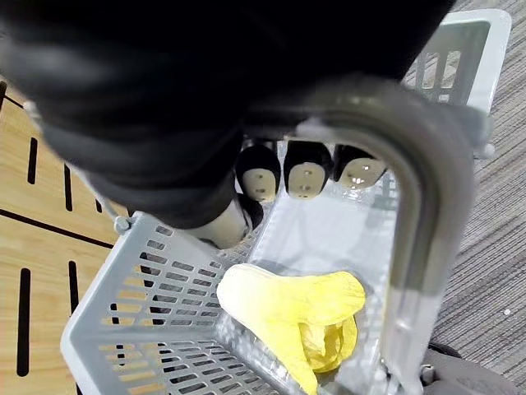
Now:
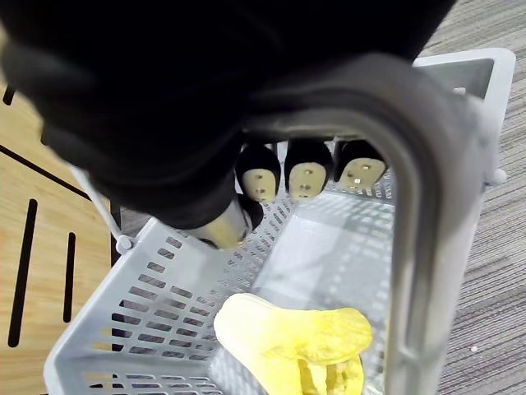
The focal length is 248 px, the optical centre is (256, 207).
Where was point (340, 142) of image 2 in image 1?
on the gripper
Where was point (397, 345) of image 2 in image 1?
[390, 319]
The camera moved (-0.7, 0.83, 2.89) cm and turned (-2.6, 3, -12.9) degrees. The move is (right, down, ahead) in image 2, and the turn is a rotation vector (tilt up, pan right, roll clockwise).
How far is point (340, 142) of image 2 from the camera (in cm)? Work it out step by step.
Match in image 1: it moves with the camera, so can't triangulate
Estimated depth: about 9.3 cm
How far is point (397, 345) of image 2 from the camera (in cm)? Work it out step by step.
Match in image 1: (390, 319)
Lens distortion: small
With the camera's turn undone = (390, 319) rotated by (2.6, -3, 12.9) degrees = (346, 328)
Parallax in x = 346 - 397 = -51 px
Pixels from centre = 346 - 256 = 90 px
Depth = (focal length * move right - pixels from centre * move ahead) / parallax = (248 * (-0.7) - 90 * 2.89) / (-51) = (-173.6 - 260.1) / (-51) = -433.7 / (-51) = 8.5 cm
